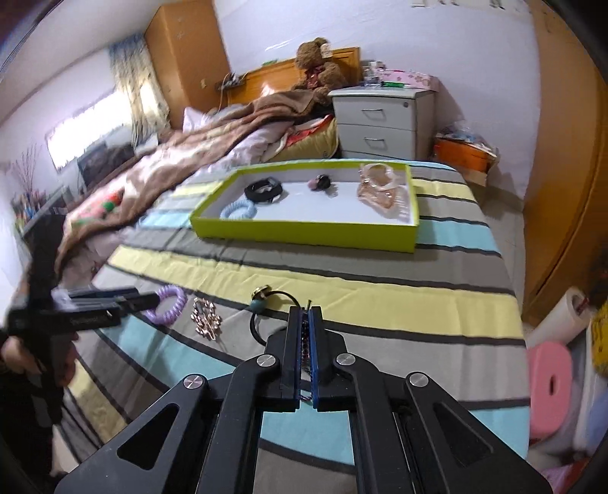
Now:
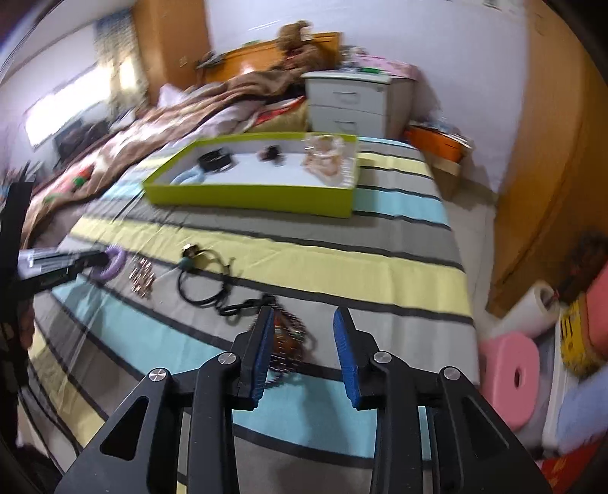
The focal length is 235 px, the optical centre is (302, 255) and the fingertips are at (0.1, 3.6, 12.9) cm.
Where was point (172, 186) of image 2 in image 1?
[224, 220]
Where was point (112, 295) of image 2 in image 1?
[173, 336]
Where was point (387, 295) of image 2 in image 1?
[456, 327]
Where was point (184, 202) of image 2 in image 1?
[237, 236]
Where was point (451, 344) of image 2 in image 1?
[509, 366]
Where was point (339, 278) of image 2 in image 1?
[414, 314]
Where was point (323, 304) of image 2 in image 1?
[403, 341]
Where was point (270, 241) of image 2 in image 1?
[342, 280]
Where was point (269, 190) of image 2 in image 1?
[338, 228]
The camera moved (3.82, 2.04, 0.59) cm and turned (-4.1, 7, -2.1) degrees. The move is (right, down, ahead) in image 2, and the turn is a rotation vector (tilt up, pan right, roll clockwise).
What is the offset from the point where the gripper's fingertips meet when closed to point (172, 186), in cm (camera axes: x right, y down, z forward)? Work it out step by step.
Same point in image 1: (224, 220)
Lens distortion: too large to triangulate
Depth by eye ≈ 23.9 cm
Right of the camera ≈ -15.4 cm
Down from the camera ≈ -8.1 cm
Offset = (right, down, depth) - fingertips = (-15.4, -8.1, 23.9) - (0.1, 3.6, 12.9) = (-15.5, -11.7, 11.0) cm
Would closing now pinch that exact spot? no
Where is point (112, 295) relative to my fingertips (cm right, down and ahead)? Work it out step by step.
Same point in image 1: (173, 336)
Lens distortion: too large to triangulate
Depth by eye ≈ 17.6 cm
Right of the camera ≈ -19.1 cm
Down from the camera ≈ 4.0 cm
Offset = (right, down, depth) - fingertips = (-19.1, 4.0, 17.6) - (0.1, 3.6, 12.9) = (-19.2, 0.4, 4.7) cm
Would closing now pinch that exact spot? no
